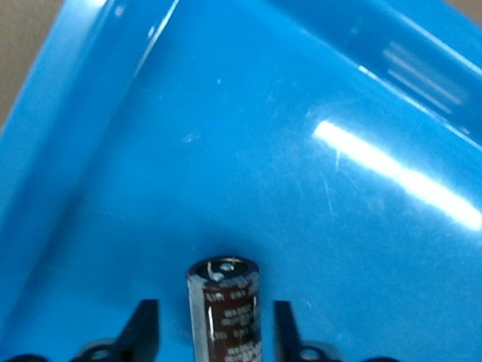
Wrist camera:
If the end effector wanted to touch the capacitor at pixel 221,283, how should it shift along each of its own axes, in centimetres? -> right: 0.3 / up: 2.6 / back: 1.0
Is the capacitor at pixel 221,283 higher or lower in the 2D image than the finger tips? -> higher
